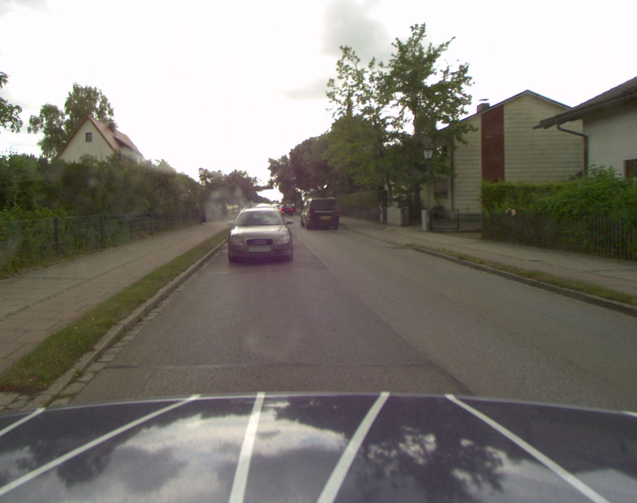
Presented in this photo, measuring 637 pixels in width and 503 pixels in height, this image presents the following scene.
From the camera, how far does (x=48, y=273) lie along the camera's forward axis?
24.7ft

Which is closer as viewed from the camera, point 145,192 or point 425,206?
point 145,192

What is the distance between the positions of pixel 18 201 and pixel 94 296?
5464 millimetres

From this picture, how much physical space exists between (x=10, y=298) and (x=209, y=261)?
527 cm

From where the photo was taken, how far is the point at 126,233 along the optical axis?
41.6 ft

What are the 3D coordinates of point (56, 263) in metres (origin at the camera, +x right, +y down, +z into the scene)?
(-6.40, 0.34, 8.13)

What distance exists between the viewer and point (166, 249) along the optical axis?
12154 millimetres

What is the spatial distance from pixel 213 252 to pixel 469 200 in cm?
2013

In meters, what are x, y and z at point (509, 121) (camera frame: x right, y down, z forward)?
(12.42, -8.78, 26.04)

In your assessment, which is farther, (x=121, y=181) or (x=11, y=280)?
(x=121, y=181)

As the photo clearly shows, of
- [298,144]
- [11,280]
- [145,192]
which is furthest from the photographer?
[298,144]

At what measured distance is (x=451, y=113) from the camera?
22.7 m

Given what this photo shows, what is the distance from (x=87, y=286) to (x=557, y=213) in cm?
1188

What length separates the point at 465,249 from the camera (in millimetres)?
12933

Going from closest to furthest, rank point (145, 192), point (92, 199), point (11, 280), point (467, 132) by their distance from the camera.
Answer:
1. point (11, 280)
2. point (92, 199)
3. point (145, 192)
4. point (467, 132)

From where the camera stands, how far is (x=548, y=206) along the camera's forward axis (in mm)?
11632

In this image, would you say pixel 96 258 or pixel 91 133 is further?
pixel 91 133

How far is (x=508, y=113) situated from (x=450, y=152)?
14.2 feet

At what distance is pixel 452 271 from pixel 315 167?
142 feet

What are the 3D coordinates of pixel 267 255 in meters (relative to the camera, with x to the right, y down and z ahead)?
(-1.35, 0.09, 9.02)

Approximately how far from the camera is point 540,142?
26408 millimetres

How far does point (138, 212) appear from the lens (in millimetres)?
14095

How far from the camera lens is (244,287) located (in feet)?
24.4
